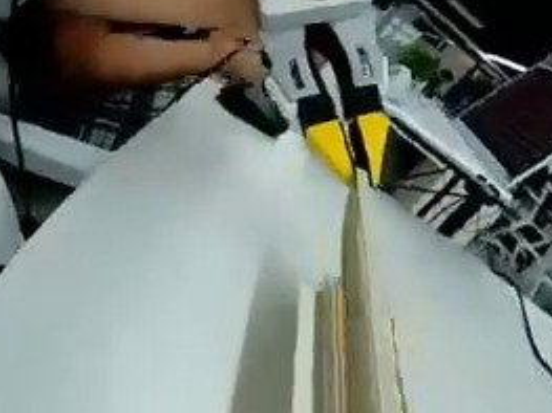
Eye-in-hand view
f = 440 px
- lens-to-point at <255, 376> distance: 23 cm
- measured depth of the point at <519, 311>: 63 cm
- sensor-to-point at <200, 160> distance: 40 cm
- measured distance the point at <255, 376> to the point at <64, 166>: 30 cm
